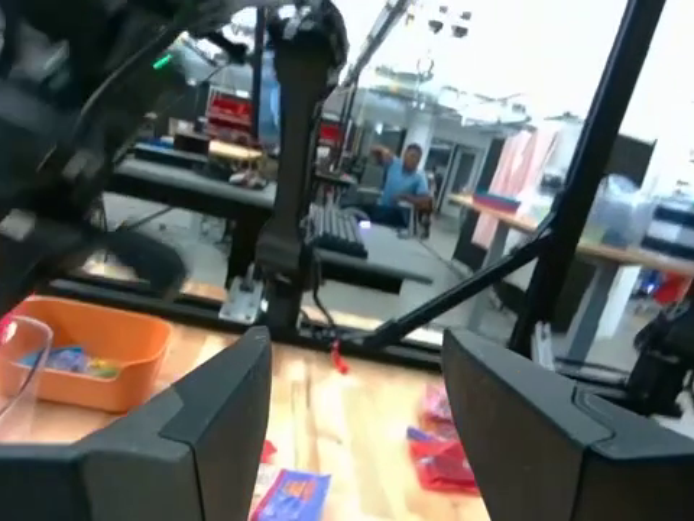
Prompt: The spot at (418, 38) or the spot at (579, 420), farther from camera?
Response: spot at (418, 38)

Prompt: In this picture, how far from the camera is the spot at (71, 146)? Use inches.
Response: 8.9

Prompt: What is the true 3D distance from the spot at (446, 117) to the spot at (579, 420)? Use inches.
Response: 176.4

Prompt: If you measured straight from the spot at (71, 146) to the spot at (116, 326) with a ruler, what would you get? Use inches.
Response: 12.1

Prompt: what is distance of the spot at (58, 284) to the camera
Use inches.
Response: 24.1

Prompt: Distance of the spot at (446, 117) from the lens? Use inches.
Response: 168.1

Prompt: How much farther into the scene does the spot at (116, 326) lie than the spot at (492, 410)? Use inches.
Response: 15.7

